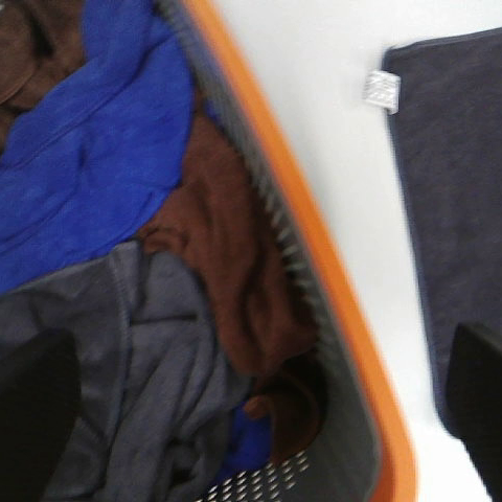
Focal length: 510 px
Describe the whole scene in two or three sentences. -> A basket with an orange rim and grey perforated sides holds crumpled blue, brown and dark grey cloths. To its right, a dark cloth with a small white tag lies flat on a white surface. Dark gripper fingers are visible at the lower left and right edges.
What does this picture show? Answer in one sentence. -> It shows a basket of crumpled cloths next to a dark cloth laid flat on a white surface.
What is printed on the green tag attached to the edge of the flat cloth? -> The tag on the flat cloth is white, not green, and its printing is too blurry to read.
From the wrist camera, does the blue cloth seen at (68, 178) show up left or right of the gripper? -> left
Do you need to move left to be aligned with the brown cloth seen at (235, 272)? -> yes
